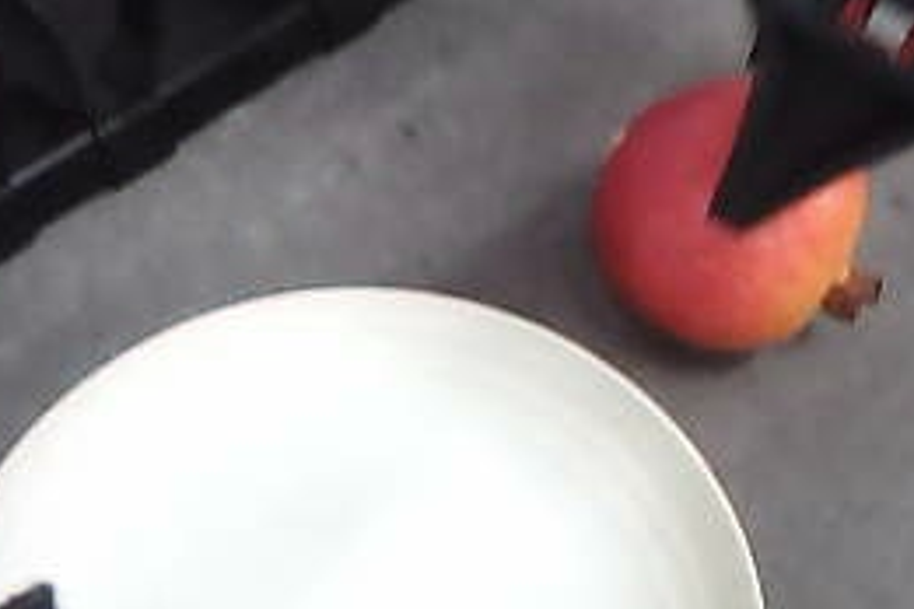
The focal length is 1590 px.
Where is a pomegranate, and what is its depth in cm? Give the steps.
Location: (716, 285)
Opposite edges: (690, 88), (774, 340)
Size in pixels = √((774 - 690)² + (340 - 88)²) = 266 px
Physical size ≈ 7.9 cm
Distance from the camera = focal length × physical size / size in pixels = 1590 × 7.9 / 266 = 47.2 cm
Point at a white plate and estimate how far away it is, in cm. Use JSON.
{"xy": [404, 582], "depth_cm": 42.6}
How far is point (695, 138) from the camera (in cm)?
45.9
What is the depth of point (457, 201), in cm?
51.5
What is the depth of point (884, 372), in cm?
50.1
